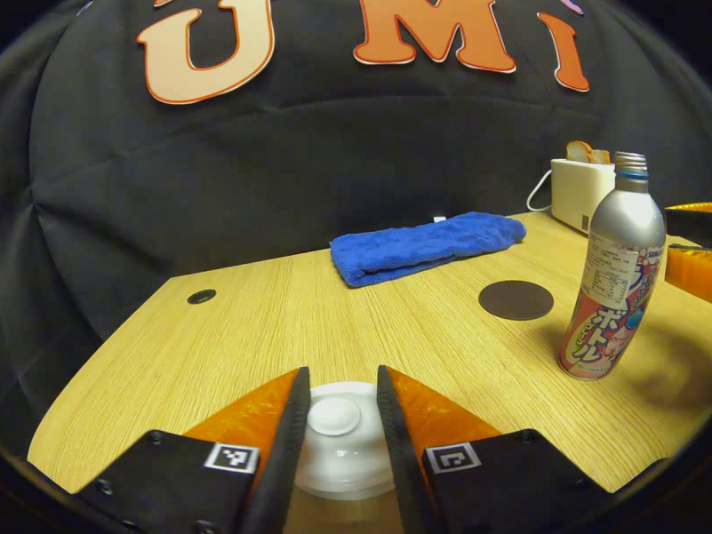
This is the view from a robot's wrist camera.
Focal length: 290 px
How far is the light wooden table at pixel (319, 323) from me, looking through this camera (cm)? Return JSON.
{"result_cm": 33.3}
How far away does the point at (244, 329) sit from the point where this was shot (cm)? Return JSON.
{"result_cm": 33.9}
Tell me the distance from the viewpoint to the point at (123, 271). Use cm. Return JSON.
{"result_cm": 48.9}
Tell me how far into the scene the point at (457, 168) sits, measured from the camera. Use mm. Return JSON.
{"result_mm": 535}
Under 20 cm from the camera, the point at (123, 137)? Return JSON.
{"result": false}
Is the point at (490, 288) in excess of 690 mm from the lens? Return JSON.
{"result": false}
